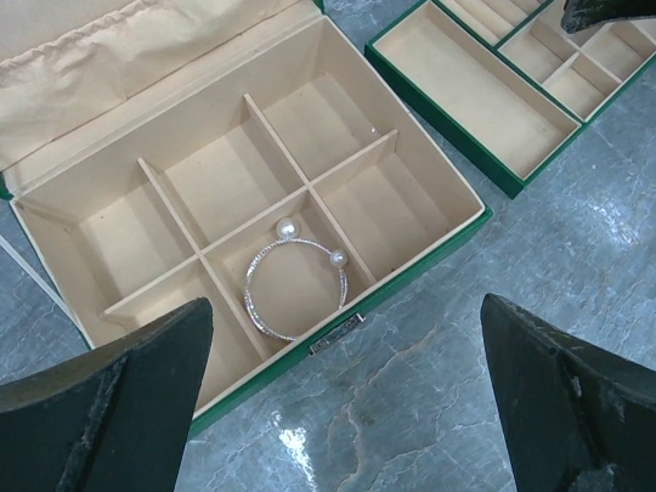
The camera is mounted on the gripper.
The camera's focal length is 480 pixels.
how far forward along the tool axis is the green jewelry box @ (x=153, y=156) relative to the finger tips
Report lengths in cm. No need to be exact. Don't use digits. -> seventeen centimetres
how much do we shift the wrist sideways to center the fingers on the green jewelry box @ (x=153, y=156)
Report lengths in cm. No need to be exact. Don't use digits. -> thirteen centimetres left
